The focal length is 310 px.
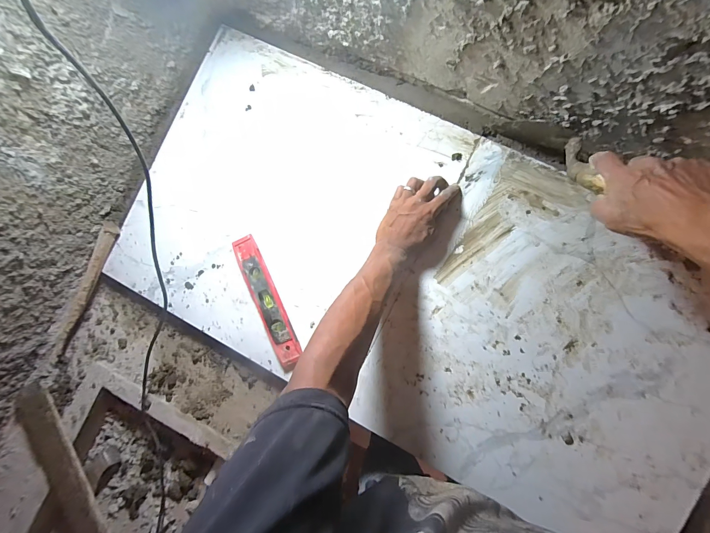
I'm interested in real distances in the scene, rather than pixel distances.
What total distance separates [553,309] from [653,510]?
0.314 meters

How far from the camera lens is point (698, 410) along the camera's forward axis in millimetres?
436

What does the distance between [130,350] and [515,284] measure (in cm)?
68.6

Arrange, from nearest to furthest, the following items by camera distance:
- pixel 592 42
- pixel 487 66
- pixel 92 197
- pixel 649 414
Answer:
pixel 592 42, pixel 487 66, pixel 649 414, pixel 92 197

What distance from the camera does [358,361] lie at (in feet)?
1.136

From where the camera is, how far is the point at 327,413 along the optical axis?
0.848ft

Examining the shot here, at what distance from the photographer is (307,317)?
515 millimetres

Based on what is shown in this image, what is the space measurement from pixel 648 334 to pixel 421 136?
1.470ft

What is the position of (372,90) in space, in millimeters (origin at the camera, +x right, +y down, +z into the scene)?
(30, -295, 516)

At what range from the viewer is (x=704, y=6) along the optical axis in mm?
237

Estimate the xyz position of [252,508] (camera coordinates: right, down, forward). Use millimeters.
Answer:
(-63, 148, 189)

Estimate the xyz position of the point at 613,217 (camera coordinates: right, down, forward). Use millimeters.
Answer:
(285, -54, 340)

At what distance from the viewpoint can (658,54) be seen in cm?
28.6

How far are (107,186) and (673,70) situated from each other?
776mm

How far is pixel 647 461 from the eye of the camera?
1.461 feet

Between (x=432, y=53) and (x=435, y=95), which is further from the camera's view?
(x=435, y=95)

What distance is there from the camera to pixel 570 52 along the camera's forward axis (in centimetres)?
32.5

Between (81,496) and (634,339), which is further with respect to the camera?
(81,496)

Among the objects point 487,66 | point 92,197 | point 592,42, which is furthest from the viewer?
point 92,197

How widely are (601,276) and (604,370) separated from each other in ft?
0.455

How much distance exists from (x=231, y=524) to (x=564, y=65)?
50.8 centimetres

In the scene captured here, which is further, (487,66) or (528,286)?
(528,286)

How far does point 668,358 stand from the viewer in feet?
1.450
